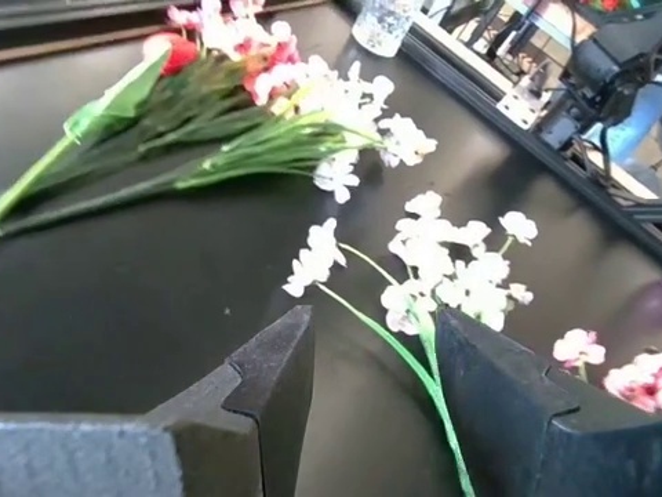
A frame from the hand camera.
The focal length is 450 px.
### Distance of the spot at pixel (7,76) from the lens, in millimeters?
309 millimeters

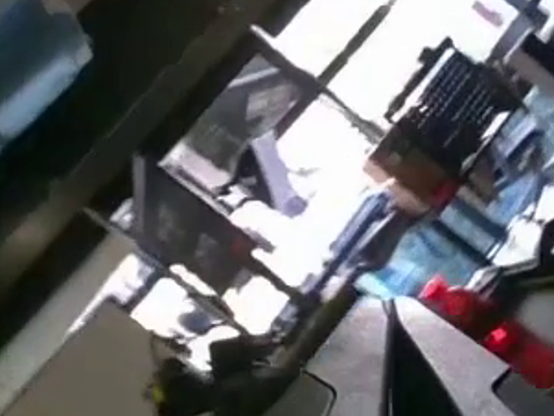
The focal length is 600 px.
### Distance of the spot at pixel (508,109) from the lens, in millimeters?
2610 millimeters

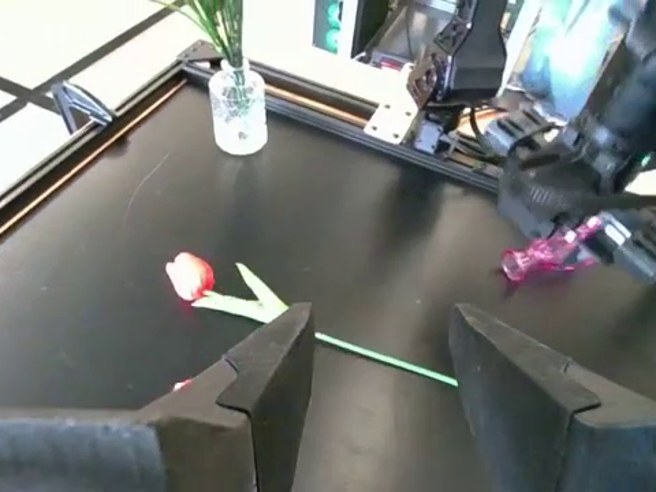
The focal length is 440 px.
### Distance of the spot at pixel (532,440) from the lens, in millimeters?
67 millimeters

